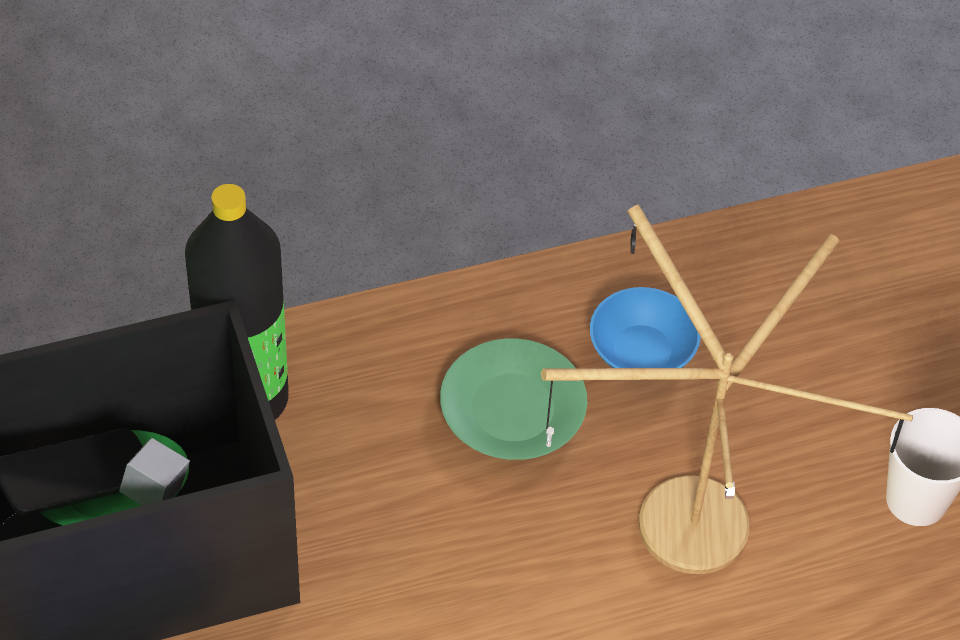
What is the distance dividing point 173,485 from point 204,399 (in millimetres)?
175

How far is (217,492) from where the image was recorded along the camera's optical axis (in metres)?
2.014

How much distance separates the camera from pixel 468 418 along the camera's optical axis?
232.5 centimetres

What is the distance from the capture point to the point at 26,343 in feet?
10.363

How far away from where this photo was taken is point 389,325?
240.0cm

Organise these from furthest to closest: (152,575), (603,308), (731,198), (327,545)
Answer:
(731,198) → (603,308) → (327,545) → (152,575)

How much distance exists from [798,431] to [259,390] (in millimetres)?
578

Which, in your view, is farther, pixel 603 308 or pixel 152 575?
pixel 603 308

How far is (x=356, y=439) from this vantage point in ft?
7.595

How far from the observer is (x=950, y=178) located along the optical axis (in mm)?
2543

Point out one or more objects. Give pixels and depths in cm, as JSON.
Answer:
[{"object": "phone", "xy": [67, 471], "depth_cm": 210.5}, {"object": "cup", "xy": [927, 459], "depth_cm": 213.3}]

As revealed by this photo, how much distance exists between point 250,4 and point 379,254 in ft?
1.702

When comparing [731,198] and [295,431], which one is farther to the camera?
[731,198]

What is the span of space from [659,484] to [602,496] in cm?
5.7

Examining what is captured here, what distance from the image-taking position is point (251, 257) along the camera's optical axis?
6.965 feet

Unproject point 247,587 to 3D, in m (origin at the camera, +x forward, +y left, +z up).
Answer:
(2.150, 0.213, -0.246)

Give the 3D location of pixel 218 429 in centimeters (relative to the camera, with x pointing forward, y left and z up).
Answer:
(227.8, 25.4, -10.7)

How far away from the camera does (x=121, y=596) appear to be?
82.39 inches
